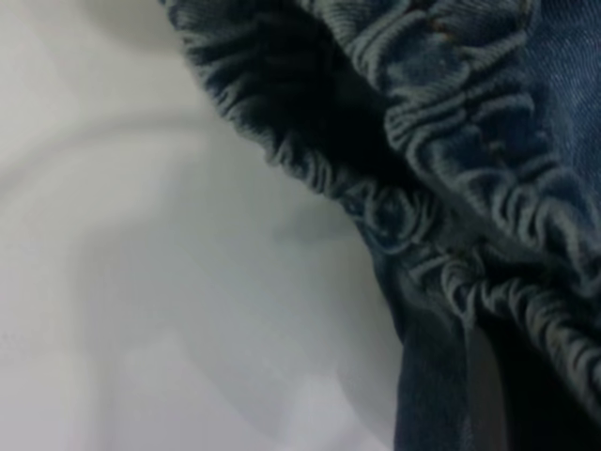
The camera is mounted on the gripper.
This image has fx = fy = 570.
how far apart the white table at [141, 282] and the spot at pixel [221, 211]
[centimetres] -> roughly 2.9 centimeters
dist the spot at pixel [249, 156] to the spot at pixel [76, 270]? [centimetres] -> roughly 5.5 centimeters
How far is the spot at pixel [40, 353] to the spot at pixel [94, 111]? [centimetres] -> roughly 6.6 centimeters
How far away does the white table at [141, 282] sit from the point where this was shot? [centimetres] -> roughly 15.7 centimeters
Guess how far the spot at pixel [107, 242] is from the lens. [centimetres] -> roughly 15.5 centimeters
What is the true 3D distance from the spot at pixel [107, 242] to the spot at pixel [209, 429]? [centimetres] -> roughly 6.3 centimeters
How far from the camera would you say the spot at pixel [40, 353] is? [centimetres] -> roughly 15.5 centimeters
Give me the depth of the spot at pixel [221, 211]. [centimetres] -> roughly 16.1 centimeters
